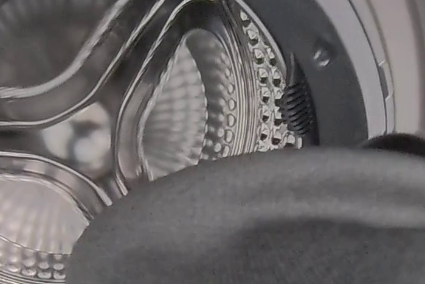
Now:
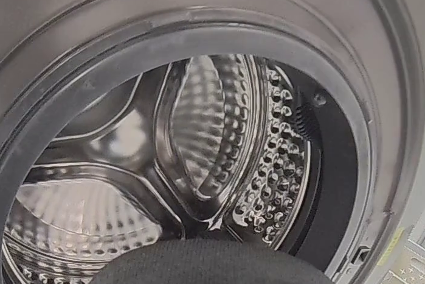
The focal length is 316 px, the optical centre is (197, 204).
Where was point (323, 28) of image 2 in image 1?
out of view
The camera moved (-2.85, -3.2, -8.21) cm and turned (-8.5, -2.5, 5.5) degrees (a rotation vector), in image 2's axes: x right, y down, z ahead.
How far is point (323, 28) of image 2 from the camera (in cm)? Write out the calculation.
Match in image 1: out of view, so can't triangulate
Estimated depth ~ 17.1 cm
